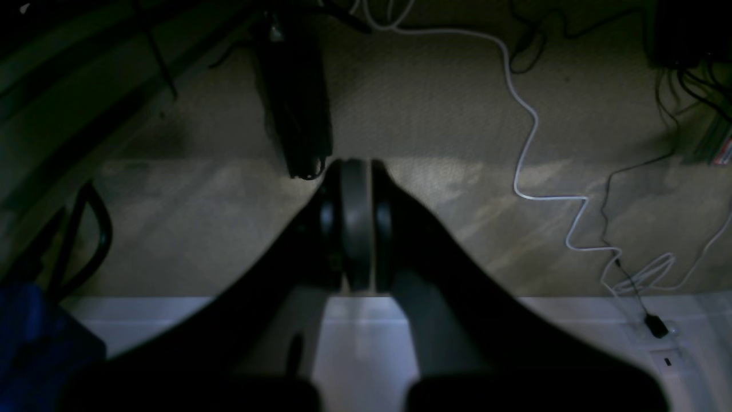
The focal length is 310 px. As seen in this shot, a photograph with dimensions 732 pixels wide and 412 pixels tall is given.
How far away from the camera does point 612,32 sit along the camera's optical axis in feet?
1.720

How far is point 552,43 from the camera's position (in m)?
0.533

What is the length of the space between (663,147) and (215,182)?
0.991m

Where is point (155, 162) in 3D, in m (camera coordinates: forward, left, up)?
(0.658, 0.446, 0.093)

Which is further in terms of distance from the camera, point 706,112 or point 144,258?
point 144,258

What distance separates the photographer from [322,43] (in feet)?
1.699

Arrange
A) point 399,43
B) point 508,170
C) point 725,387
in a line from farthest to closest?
point 725,387
point 508,170
point 399,43

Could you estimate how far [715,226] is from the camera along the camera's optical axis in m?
0.851

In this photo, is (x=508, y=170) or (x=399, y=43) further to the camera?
(x=508, y=170)

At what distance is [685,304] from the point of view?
3.328ft

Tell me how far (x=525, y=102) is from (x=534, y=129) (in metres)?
0.070

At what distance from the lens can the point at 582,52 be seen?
544 millimetres

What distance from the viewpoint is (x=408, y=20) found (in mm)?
503

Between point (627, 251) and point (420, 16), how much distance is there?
2.925ft

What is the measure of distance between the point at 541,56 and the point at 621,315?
0.908 meters

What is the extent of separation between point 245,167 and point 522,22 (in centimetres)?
58.7

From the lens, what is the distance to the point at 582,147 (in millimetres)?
668

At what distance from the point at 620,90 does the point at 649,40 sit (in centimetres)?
8.8

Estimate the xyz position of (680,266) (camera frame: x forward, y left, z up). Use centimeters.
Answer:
(96.3, -97.7, -18.9)

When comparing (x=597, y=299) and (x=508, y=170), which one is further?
(x=597, y=299)

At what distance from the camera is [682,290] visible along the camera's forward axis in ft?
3.439

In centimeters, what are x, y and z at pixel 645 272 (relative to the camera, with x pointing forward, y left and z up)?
(97.1, -87.2, -20.7)

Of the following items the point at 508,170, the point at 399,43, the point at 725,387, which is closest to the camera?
the point at 399,43
